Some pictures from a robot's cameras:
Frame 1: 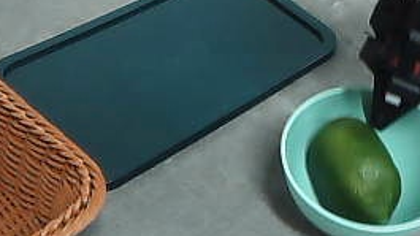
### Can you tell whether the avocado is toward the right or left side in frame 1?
Right.

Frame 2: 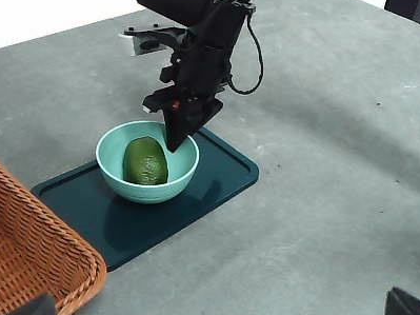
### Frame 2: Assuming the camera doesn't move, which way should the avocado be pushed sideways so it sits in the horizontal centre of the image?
Right.

